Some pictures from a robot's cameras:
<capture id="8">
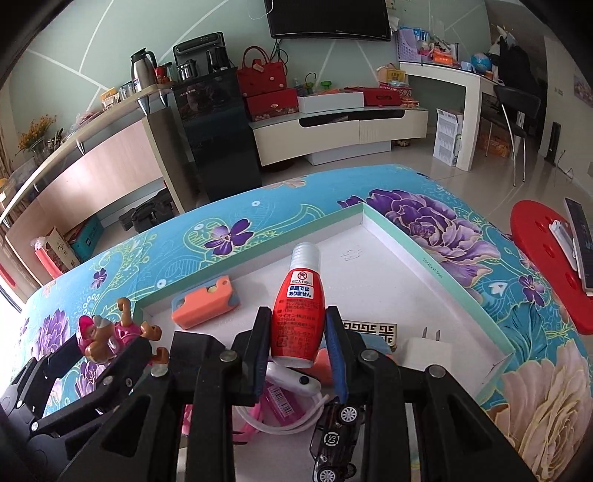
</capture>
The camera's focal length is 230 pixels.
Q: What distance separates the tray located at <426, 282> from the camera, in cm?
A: The tray located at <426, 282> sits about 19.7 cm away.
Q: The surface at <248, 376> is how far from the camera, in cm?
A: Depth: 7.0 cm.
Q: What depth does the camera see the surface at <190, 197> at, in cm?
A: Depth: 111.0 cm.
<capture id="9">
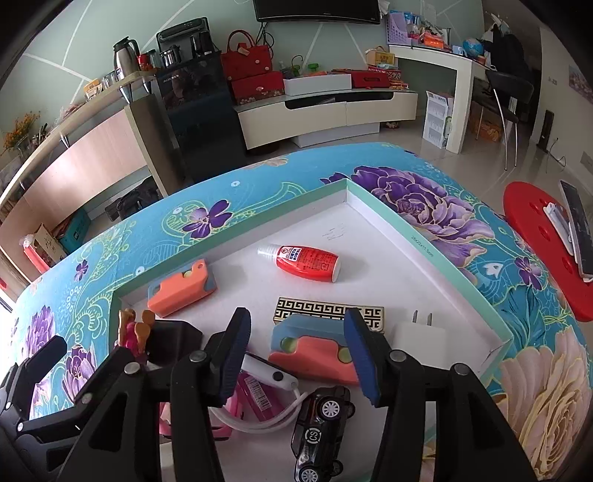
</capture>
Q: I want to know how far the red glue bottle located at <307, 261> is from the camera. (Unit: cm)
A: Approximately 18.6 cm.
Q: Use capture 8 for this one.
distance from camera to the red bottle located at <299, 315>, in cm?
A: 10.8 cm from the camera.
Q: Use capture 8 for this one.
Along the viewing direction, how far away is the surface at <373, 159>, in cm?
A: About 137.4 cm from the camera.
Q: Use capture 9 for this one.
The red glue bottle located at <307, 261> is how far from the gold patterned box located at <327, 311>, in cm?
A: Estimated: 4.7 cm.
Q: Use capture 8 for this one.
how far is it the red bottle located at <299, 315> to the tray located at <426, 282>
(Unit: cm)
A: I get 15.6 cm.
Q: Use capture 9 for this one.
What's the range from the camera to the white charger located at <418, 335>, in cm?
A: That's 12.4 cm.
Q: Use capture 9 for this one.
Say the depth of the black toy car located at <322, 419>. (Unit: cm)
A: Around 9.9 cm.
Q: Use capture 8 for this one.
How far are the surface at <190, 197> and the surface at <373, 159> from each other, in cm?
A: About 117.2 cm.
